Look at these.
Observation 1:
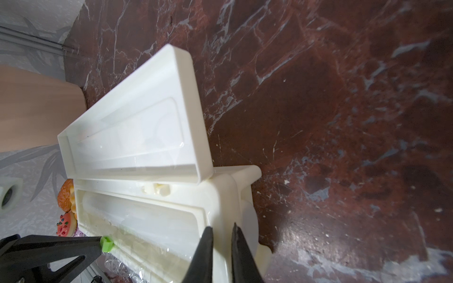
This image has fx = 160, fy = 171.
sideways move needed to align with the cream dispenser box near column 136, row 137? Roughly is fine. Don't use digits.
left seven centimetres

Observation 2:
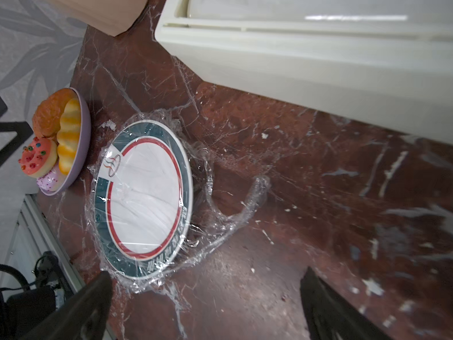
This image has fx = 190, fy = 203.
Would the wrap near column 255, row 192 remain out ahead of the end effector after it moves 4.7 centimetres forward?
yes

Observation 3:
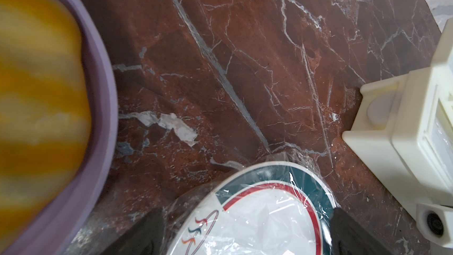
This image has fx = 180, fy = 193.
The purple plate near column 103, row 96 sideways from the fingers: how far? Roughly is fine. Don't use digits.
left eight centimetres

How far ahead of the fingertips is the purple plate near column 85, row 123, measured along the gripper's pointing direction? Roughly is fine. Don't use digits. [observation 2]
twenty-seven centimetres

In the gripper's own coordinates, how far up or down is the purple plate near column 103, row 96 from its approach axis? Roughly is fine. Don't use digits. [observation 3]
up five centimetres

